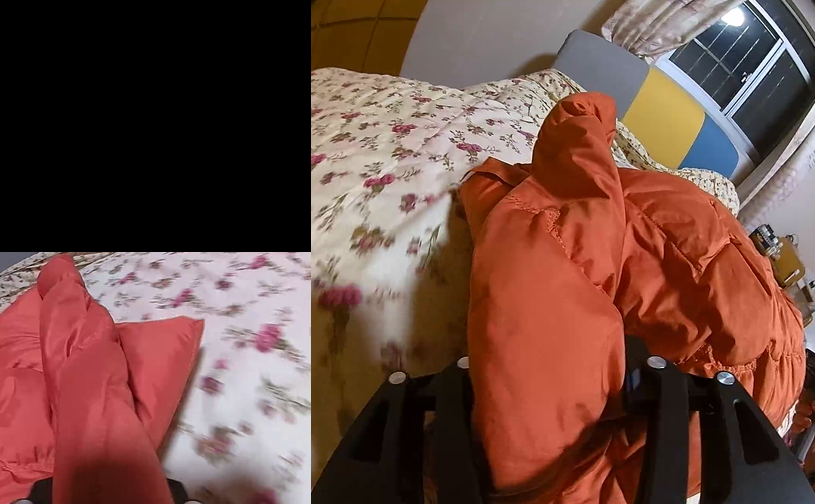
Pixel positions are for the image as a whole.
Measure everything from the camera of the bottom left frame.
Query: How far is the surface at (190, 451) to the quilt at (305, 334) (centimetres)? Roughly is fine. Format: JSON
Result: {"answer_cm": 13}
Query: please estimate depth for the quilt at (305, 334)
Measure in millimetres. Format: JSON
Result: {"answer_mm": 167}
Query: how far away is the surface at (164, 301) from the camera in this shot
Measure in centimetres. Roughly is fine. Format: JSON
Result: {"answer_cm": 27}
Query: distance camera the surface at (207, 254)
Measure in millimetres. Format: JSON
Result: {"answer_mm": 290}
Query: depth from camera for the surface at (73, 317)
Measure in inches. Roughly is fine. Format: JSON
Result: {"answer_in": 6}
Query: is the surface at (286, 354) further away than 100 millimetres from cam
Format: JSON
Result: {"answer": true}
